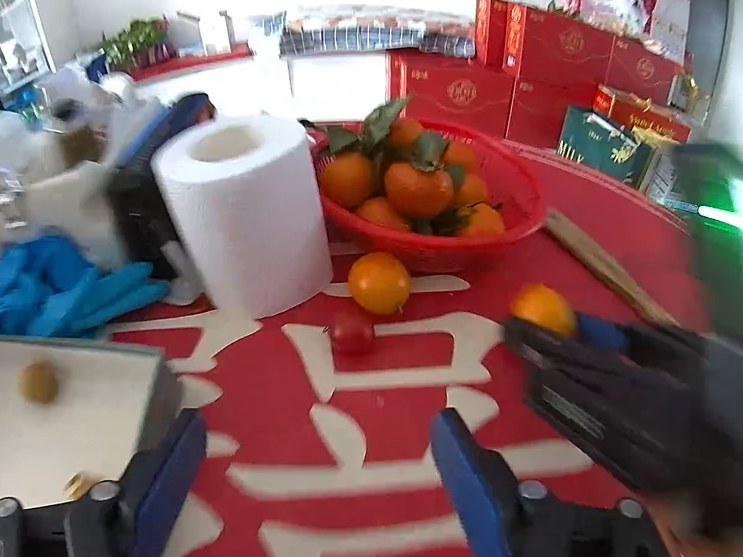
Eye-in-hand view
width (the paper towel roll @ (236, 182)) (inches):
3.0
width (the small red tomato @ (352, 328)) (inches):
0.9
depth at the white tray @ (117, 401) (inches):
7.6
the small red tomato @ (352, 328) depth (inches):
7.7
